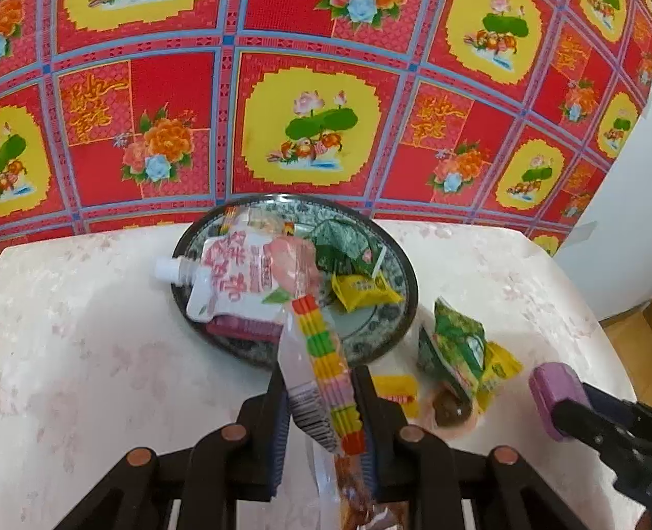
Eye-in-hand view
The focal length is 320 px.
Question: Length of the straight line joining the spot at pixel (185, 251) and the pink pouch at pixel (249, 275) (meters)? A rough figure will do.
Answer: 0.07 m

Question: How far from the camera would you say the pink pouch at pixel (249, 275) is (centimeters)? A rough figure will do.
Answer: 18 cm

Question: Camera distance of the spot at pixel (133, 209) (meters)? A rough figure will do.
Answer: 0.25 m

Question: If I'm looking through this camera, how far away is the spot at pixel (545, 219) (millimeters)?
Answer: 409 mm

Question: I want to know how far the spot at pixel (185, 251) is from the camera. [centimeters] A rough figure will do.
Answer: 21 cm

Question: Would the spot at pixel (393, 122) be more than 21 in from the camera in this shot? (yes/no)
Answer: no

